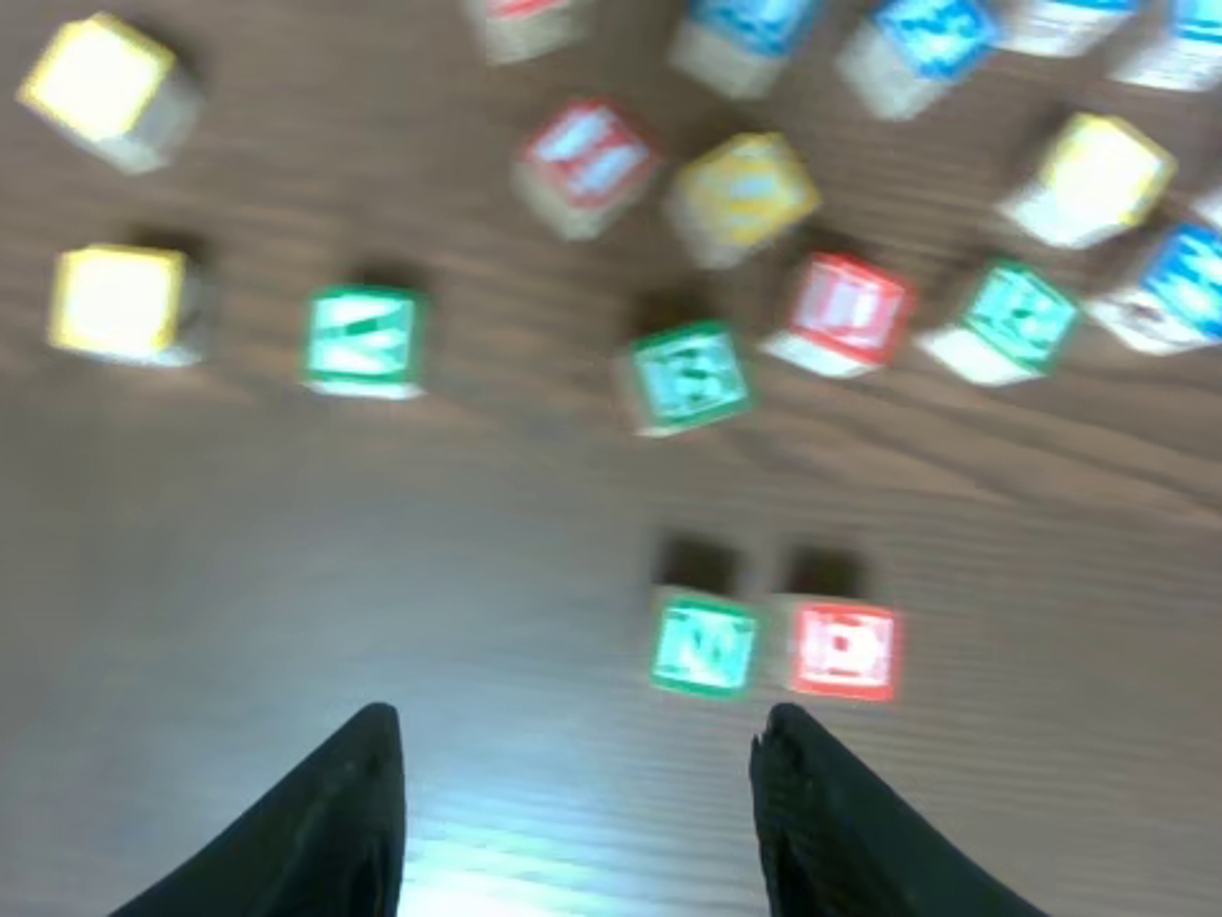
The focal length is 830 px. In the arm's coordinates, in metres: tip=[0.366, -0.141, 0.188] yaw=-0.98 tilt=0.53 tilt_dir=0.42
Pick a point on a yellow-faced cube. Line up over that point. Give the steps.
Yellow-faced cube: at (123, 291)
Where the gripper would land: (516, 594)
Offset right in the image ≈ -0.123 m
Offset up in the image ≈ 0.095 m
Image right, in the arm's axes = (cos(yaw), sin(yaw)) = (cos(-0.98), sin(-0.98)) = (0.557, -0.830)
Image up, in the arm's axes = (-sin(yaw), cos(yaw)) = (0.830, 0.557)
Move = offset right * image right + offset up * image up = -0.123 * (0.557, -0.830) + 0.095 * (0.830, 0.557) = (0.010, 0.155) m
Goal = tip + move = (0.366, -0.141) + (0.010, 0.155) = (0.376, 0.014) m
Length of the move = sqrt(0.010^2 + 0.155^2) = 0.155 m
Lined up to begin with (within 0.02 m)? 0.155 >= 0.02, so no
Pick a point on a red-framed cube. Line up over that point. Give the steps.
Red-framed cube: at (849, 632)
Where the gripper would land: (516, 594)
Offset right in the image ≈ 0.106 m
Offset up in the image ≈ -0.009 m
Image right, in the arm's axes = (cos(yaw), sin(yaw)) = (cos(-0.98), sin(-0.98)) = (0.557, -0.830)
Image up, in the arm's axes = (-sin(yaw), cos(yaw)) = (0.830, 0.557)
Move = offset right * image right + offset up * image up = 0.106 * (0.557, -0.830) + (-0.009) * (0.830, 0.557) = (0.052, -0.093) m
Goal = tip + move = (0.366, -0.141) + (0.052, -0.093) = (0.418, -0.234) m
Length of the move = sqrt(0.052^2 + (-0.093)^2) = 0.107 m
Lined up to begin with (within 0.02 m)? 0.107 >= 0.02, so no
